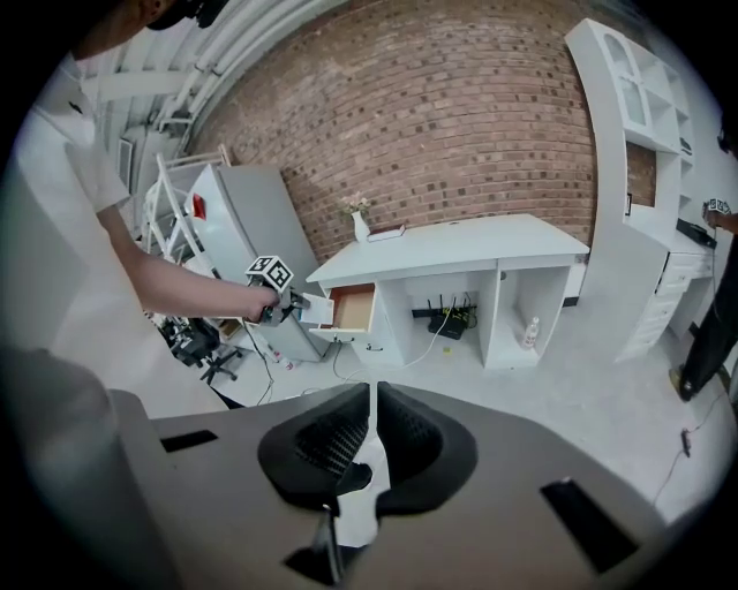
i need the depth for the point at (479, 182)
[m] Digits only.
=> 0.888
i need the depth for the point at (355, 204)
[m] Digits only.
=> 1.071
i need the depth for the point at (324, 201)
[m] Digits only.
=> 1.258
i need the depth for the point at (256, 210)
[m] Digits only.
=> 0.972
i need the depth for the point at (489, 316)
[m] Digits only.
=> 0.838
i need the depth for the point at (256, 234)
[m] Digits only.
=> 0.983
